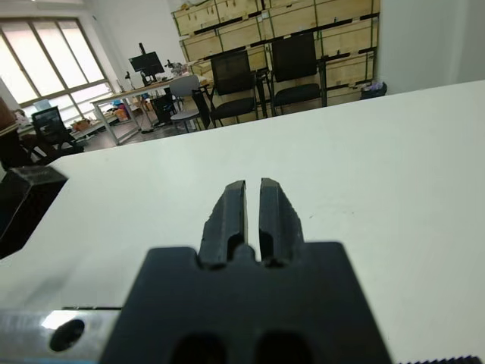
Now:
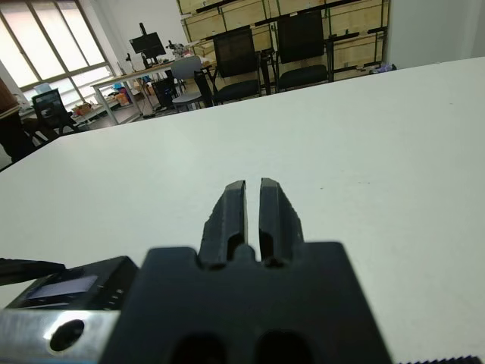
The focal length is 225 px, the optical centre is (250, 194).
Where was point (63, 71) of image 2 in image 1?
[62, 88]
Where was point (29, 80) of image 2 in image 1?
[28, 96]
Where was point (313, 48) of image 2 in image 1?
[306, 68]
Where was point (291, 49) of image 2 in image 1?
[285, 69]
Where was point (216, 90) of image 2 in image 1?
[213, 107]
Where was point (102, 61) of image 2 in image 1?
[102, 78]
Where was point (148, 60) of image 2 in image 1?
[147, 78]
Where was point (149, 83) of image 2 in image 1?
[148, 100]
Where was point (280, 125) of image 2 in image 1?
[276, 148]
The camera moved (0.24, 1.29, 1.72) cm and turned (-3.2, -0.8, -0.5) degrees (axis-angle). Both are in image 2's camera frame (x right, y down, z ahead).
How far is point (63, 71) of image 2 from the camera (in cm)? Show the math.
Match in image 1: (62, 88)
Lens distortion: small
With the camera's turn undone = (62, 88) rotated by (3.2, 0.8, 0.5) degrees = (63, 72)
Disparity in y = 72 - 71 = 1 px, too small to triangulate
Depth ≈ 373.5 cm
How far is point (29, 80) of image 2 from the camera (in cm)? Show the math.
Match in image 1: (28, 96)
Lens distortion: too large to triangulate
Depth ≈ 326.7 cm
